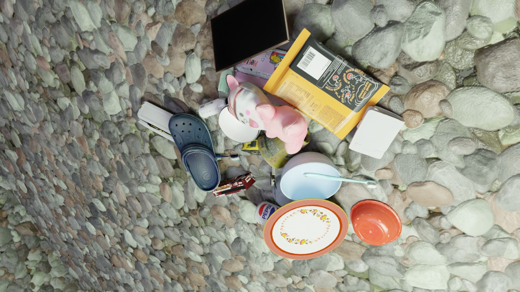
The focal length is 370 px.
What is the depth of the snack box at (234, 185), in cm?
113.4
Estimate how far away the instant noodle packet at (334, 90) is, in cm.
80.6
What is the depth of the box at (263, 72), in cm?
90.9
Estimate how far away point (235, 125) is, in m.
0.943
